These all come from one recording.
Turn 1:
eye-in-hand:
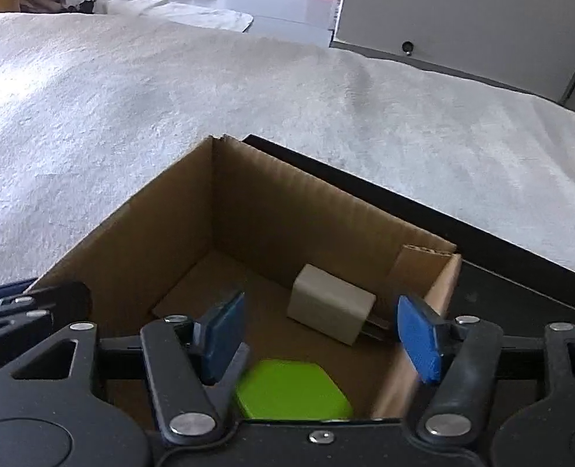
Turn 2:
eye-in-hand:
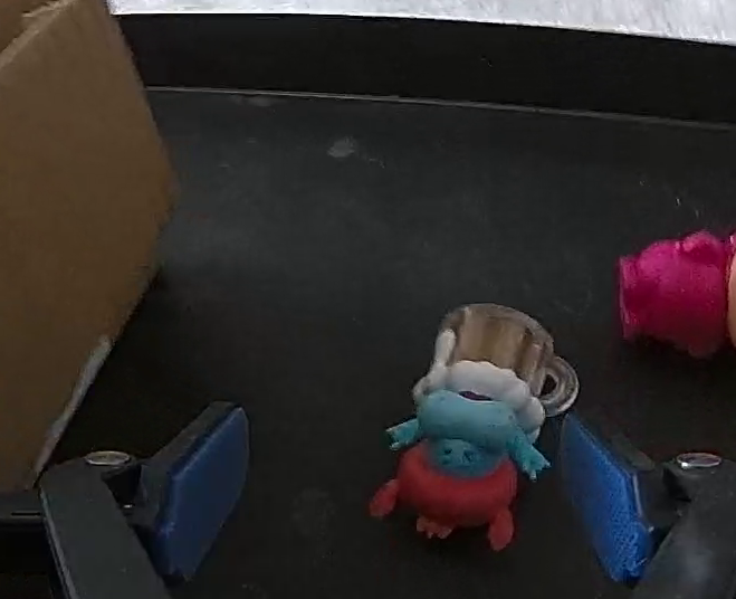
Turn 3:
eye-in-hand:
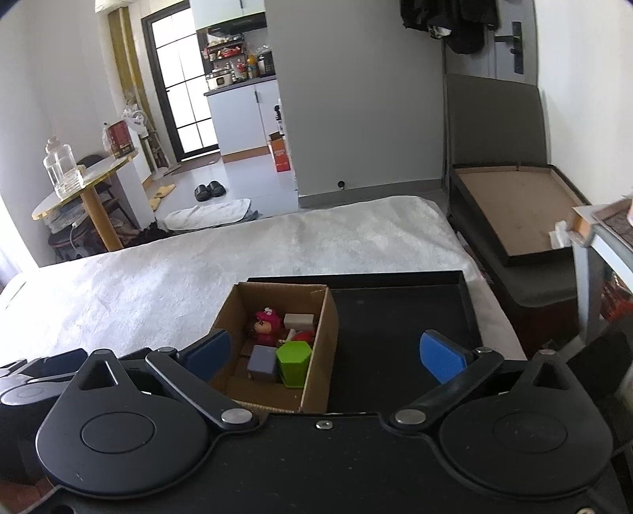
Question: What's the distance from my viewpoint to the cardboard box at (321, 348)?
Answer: 13.4 inches

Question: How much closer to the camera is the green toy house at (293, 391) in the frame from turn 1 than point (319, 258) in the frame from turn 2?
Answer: 2.2 inches

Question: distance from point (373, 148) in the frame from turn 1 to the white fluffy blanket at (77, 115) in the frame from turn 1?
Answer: 11.5 inches

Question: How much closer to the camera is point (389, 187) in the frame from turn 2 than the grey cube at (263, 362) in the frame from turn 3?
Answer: 4.2 inches

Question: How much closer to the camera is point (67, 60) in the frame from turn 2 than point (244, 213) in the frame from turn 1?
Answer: 2.9 inches

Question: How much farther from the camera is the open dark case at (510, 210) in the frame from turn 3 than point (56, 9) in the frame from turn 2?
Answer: 17.2 inches

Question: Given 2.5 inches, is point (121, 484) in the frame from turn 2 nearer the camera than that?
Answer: No

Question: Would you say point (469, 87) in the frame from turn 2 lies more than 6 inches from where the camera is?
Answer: Yes

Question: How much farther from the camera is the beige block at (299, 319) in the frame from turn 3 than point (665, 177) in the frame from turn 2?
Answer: 7.0 inches

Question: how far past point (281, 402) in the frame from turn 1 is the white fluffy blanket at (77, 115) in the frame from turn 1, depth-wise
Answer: 8.1 inches

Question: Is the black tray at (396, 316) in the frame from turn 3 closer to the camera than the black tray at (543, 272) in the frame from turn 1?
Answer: No

